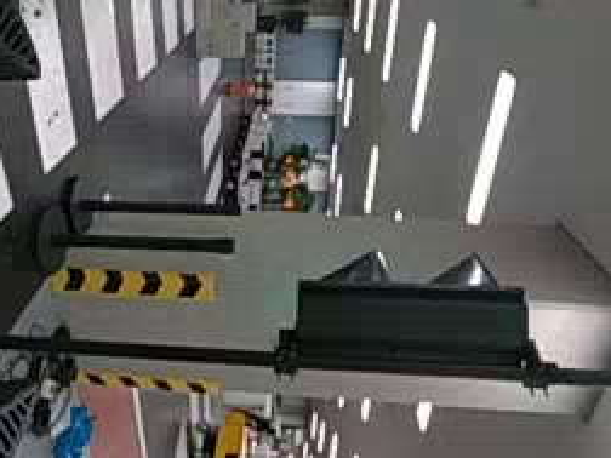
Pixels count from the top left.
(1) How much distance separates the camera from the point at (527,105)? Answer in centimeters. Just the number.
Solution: 367.3
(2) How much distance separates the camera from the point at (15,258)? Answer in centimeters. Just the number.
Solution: 206.9
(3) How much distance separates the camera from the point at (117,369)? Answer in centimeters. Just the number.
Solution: 265.9
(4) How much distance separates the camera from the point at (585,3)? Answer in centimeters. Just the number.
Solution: 306.2
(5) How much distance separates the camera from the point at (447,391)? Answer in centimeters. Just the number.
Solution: 275.3
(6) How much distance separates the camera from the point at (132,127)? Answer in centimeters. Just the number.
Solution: 367.0
